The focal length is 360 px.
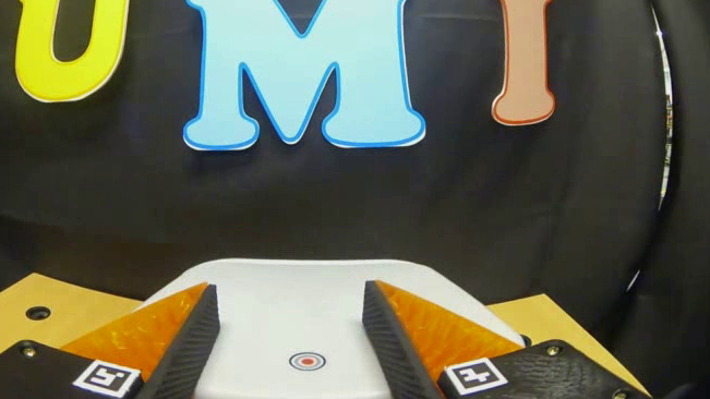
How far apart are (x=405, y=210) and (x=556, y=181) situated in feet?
1.047

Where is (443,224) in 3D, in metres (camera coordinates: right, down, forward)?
(0.149, 0.050, 0.571)

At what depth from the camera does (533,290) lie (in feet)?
2.253

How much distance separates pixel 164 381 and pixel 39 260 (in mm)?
749

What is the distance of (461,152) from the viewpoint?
1.713ft

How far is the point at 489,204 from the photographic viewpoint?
0.576 m

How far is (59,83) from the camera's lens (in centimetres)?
37.1

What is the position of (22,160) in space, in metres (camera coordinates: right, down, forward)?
(-0.606, -0.047, 0.417)

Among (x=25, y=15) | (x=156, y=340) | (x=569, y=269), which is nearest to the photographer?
(x=156, y=340)

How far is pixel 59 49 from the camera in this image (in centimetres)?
35.5

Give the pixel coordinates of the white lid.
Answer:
[298,348]

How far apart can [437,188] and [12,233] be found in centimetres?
85.5

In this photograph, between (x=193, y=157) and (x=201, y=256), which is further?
(x=201, y=256)

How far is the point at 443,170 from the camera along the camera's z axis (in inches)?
20.77

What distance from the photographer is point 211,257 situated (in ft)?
1.730

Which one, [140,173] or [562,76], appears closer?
[140,173]

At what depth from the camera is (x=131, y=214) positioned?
48.5 centimetres

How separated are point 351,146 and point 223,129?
7.07 inches
